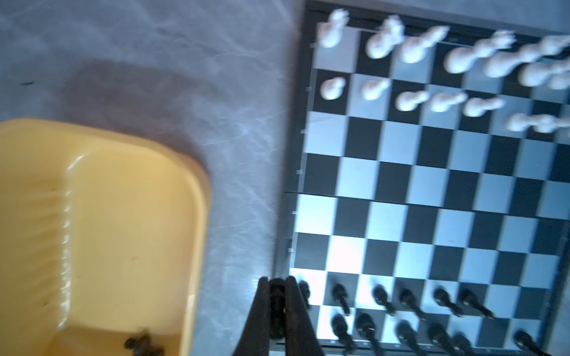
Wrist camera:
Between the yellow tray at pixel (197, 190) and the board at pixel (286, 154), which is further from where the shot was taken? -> board
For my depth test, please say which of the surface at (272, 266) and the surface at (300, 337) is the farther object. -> surface at (272, 266)
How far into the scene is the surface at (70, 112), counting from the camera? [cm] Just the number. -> 19.4
